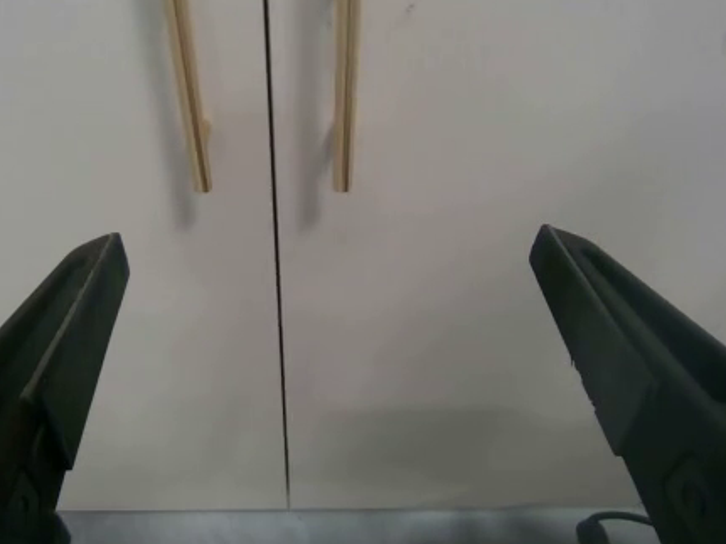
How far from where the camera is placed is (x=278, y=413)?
47.8cm

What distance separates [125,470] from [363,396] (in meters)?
0.251

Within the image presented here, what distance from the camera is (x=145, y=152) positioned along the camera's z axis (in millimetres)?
291

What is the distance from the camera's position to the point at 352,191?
0.330 meters

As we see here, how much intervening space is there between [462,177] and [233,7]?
0.530ft

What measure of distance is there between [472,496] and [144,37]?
0.579m

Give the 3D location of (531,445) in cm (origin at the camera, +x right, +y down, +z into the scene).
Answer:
(16.6, 17.4, 56.9)

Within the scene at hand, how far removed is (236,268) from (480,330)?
0.644ft

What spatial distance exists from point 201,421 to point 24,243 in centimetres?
22.6

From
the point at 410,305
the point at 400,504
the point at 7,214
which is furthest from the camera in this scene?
the point at 400,504

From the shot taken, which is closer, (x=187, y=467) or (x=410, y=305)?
(x=410, y=305)

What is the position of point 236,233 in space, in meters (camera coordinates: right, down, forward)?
(-0.080, -0.024, 0.338)

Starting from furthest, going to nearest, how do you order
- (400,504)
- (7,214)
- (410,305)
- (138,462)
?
(400,504) → (138,462) → (410,305) → (7,214)

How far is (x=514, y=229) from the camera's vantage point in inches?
14.53

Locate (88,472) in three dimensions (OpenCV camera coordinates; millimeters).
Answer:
(-270, 198, 502)

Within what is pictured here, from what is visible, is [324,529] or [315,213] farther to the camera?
[324,529]

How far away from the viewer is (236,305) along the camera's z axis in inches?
14.99

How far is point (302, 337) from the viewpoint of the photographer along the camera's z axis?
1.352ft

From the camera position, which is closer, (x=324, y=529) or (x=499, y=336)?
(x=499, y=336)

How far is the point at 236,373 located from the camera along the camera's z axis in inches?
17.00

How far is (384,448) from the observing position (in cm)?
54.0

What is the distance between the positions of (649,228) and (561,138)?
0.105 m

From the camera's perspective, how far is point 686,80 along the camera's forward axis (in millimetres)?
315
